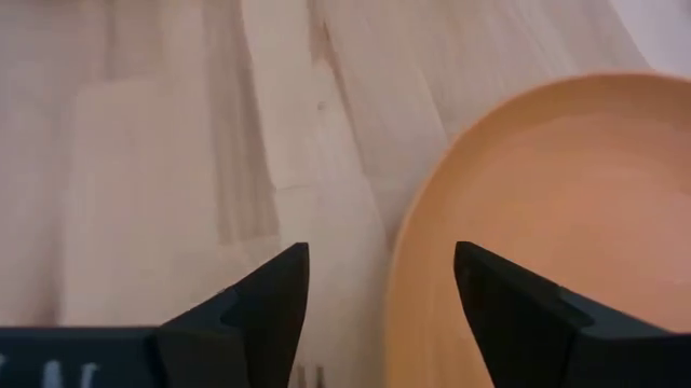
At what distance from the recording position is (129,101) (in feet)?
0.58

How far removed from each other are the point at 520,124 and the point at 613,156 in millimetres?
55

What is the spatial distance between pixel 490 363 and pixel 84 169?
7.24 inches

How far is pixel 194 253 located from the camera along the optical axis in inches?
5.97

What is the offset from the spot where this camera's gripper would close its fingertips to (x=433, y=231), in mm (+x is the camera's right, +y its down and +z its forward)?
(27, -2, 46)

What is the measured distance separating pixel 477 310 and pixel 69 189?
0.18 meters

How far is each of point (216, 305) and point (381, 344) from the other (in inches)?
3.80

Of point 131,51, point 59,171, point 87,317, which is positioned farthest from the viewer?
point 131,51

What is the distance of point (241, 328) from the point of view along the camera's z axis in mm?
57

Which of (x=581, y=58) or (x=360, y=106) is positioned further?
(x=581, y=58)

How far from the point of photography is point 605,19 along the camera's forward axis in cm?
21.7

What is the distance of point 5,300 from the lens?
0.14 meters

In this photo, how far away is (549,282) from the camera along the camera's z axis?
76 mm

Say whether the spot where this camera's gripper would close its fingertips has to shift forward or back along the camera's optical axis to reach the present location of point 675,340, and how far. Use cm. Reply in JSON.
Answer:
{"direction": "back", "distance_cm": 6.8}

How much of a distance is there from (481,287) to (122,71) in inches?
7.85

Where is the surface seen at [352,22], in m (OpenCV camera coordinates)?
(0.002, -0.101, 0.202)

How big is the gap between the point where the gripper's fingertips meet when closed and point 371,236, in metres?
0.05

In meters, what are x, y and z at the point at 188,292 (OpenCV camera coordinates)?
(-0.068, 0.041, 0.146)

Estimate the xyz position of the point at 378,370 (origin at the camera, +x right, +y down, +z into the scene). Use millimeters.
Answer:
(12, 71, 140)

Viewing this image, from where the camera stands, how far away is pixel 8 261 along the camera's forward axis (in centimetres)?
14.6

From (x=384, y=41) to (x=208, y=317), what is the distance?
182mm

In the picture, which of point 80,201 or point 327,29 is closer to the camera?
point 80,201

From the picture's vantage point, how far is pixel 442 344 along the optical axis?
0.472 ft

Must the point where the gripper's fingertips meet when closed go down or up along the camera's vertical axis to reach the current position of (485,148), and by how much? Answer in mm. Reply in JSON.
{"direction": "up", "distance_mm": 41}

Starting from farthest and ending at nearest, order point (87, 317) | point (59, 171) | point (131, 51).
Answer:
point (131, 51) > point (59, 171) > point (87, 317)

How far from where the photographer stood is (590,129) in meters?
0.18

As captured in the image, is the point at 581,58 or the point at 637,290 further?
the point at 581,58
